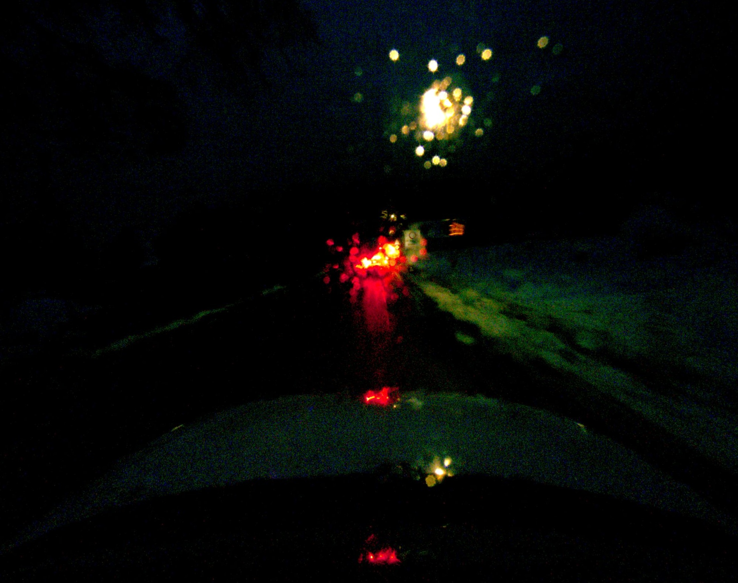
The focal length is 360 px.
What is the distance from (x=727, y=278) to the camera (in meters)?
12.1

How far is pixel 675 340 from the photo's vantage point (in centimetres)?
682

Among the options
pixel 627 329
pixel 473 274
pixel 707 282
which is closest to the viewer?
pixel 627 329

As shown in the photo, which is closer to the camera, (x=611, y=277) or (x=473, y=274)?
(x=611, y=277)

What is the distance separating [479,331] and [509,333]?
541 mm

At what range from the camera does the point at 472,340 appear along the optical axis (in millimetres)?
6704

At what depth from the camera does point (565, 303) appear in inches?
454

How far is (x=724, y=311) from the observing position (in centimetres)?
835

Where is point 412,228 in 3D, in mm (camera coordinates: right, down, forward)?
(3522, -4886, 28468)

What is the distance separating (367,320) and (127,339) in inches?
238

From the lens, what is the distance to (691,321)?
7968 millimetres

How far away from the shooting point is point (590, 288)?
44.7ft

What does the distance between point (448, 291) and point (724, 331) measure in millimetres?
7936

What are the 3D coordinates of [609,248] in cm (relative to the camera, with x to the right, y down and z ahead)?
(2074, -367, 3096)

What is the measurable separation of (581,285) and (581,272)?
4562 mm

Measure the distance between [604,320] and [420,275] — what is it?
15.2 metres

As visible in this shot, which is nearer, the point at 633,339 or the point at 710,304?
the point at 633,339

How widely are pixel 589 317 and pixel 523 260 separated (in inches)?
944

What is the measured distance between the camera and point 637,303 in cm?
1024

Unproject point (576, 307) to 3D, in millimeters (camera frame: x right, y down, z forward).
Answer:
(6229, 447, 10959)

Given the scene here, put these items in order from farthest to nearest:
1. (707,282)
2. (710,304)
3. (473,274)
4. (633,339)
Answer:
(473,274) → (707,282) → (710,304) → (633,339)

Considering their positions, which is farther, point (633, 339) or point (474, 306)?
point (474, 306)

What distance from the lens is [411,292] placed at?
29.1 meters
